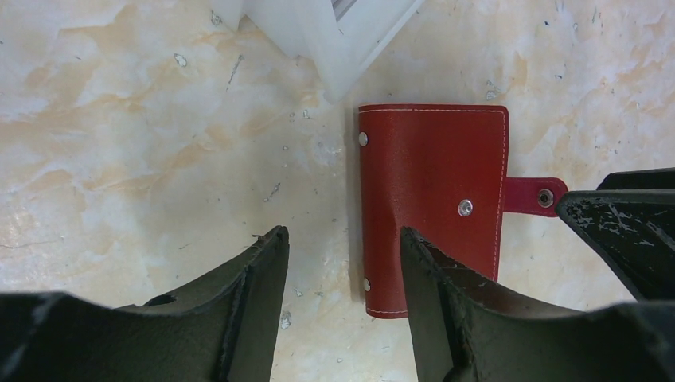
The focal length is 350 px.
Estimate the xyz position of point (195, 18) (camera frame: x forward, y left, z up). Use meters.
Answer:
(0.146, 0.063, 0.074)

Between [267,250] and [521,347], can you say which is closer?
[521,347]

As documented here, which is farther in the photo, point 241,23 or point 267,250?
point 241,23

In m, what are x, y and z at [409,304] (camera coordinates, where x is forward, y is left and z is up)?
(0.129, -0.025, -0.042)

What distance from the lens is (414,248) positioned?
0.121 meters

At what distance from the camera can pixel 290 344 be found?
6.80 inches

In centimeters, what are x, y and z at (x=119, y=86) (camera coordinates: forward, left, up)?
(13.8, 9.1, 4.3)

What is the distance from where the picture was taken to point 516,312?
0.207 feet

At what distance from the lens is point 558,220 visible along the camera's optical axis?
23.3cm

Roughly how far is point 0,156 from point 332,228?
0.445 ft

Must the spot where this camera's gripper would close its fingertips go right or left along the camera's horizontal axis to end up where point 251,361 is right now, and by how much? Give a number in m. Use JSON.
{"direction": "left", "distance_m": 0.024}

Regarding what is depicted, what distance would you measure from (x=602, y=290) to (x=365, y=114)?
0.771ft

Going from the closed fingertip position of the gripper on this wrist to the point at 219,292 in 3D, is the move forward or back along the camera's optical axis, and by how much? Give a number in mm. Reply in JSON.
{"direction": "back", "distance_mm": 70}

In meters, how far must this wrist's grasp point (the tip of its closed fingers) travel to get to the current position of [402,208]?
0.034

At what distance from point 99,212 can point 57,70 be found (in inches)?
2.24

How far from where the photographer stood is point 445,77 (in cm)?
19.2

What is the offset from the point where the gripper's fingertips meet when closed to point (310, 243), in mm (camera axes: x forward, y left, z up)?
(23, 16, -7)

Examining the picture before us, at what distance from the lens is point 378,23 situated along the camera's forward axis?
0.444 ft

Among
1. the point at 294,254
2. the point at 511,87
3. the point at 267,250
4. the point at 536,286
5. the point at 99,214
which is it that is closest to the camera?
the point at 267,250

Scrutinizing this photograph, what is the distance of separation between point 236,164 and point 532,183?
15.5cm

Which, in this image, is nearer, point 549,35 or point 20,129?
point 20,129

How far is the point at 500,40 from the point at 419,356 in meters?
0.184

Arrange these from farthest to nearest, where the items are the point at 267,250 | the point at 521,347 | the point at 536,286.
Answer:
the point at 536,286 > the point at 267,250 > the point at 521,347

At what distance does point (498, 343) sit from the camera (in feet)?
0.181

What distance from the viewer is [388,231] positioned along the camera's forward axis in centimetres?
16.6

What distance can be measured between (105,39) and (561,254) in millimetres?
286

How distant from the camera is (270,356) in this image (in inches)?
4.47
